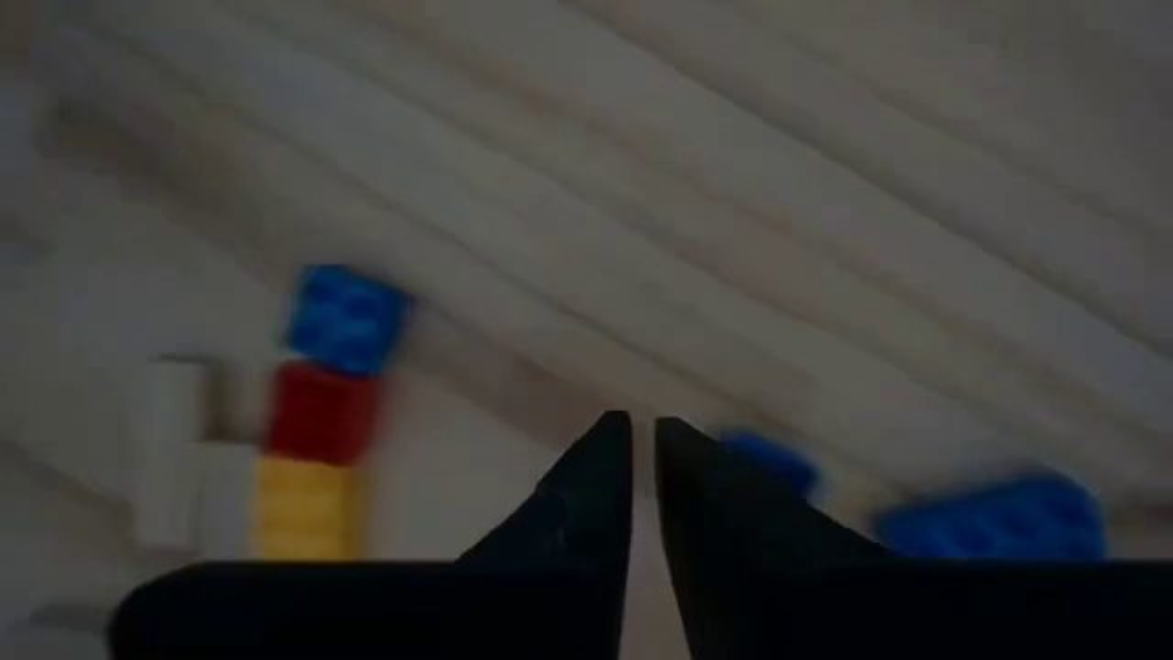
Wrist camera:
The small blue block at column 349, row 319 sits 8 inches from the camera.
